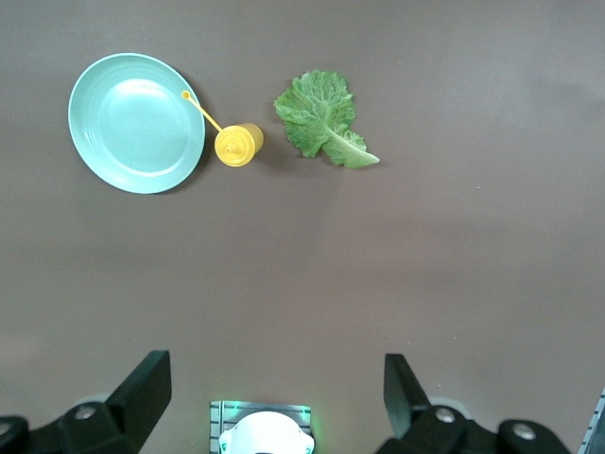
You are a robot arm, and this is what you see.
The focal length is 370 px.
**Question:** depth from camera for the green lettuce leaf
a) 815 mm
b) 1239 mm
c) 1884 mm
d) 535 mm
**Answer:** d

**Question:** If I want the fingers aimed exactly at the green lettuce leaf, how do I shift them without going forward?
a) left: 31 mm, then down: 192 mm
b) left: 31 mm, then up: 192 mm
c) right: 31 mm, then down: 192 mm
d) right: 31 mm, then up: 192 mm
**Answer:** d

